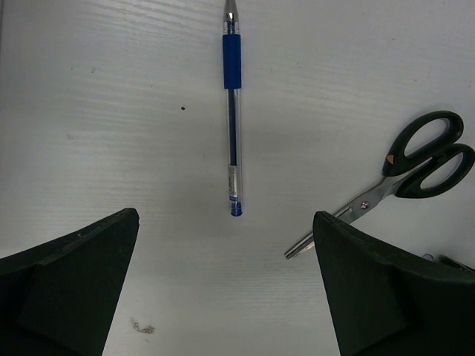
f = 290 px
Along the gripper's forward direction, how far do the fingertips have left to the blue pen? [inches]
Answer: 3.1 inches
